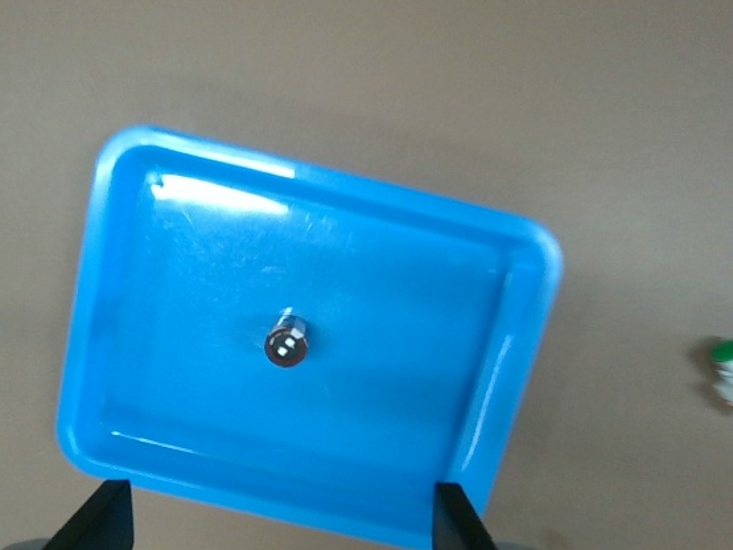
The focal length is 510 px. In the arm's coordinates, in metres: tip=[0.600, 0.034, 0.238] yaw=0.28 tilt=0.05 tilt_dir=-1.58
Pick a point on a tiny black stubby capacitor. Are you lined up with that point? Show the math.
Tiny black stubby capacitor: pixel (285, 345)
Where the gripper would land: (306, 354)
Gap right in the image ≈ -0.013 m
Gap up in the image ≈ 0.016 m
Image right, in the arm's axes = (cos(yaw), sin(yaw)) = (cos(0.28), sin(0.28)) = (0.961, 0.276)
Image up, in the arm's axes = (-sin(yaw), cos(yaw)) = (-0.276, 0.961)
Move = gap right × image right + gap up × image up = -0.013 × (0.961, 0.276) + 0.016 × (-0.276, 0.961) = (-0.017, 0.012) m
New position = tip + move = (0.600, 0.034) + (-0.017, 0.012) = (0.583, 0.046) m
Length of the move = √((-0.017)² + 0.012²) = 0.021 m
Lined up (within 0.02 m)? 0.021 ≥ 0.02, so no
